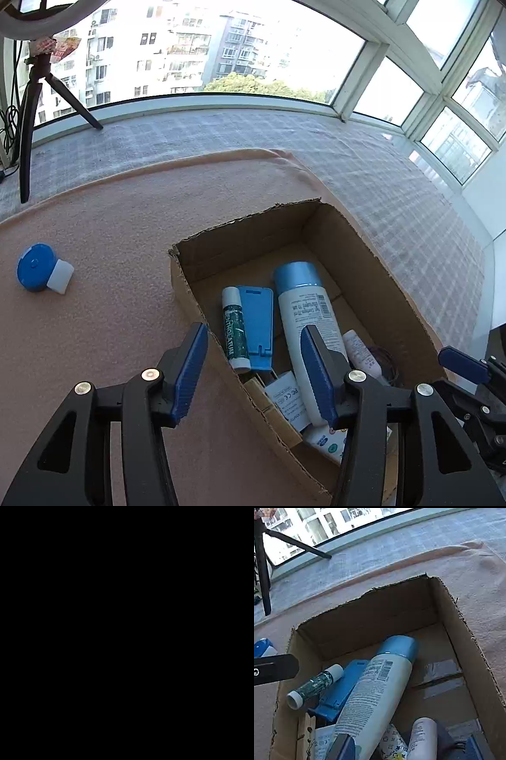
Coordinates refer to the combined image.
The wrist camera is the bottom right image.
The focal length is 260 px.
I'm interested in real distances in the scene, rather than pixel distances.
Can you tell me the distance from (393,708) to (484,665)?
8.0cm

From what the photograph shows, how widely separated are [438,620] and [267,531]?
1.361ft

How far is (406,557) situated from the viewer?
46.6 centimetres

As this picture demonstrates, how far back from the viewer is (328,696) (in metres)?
0.263

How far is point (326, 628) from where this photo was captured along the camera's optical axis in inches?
11.82

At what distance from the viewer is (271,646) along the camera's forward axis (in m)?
0.390

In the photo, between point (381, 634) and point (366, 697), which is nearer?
point (366, 697)

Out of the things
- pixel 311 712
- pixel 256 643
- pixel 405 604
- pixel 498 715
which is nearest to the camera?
pixel 498 715

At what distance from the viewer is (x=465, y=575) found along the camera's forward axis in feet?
1.170

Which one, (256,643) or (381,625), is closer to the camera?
(381,625)

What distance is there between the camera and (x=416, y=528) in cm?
55.4

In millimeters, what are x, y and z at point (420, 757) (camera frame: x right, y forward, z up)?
(27, 169, -85)

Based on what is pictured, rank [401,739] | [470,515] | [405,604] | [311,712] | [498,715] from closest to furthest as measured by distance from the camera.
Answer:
[498,715]
[401,739]
[311,712]
[405,604]
[470,515]

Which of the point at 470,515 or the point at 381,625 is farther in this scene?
the point at 470,515

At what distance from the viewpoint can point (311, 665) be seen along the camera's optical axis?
0.971ft

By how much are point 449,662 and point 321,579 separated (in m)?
0.368

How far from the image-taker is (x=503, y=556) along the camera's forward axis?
0.368 m

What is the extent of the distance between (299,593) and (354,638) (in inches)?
10.75

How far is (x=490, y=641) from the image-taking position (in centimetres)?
25.8

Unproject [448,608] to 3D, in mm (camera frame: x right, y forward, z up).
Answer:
(64, 243, 25)

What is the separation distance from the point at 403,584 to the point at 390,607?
0.030 meters

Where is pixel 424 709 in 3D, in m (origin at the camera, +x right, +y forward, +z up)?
(0.040, 0.228, -0.067)

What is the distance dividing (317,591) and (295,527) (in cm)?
23.1
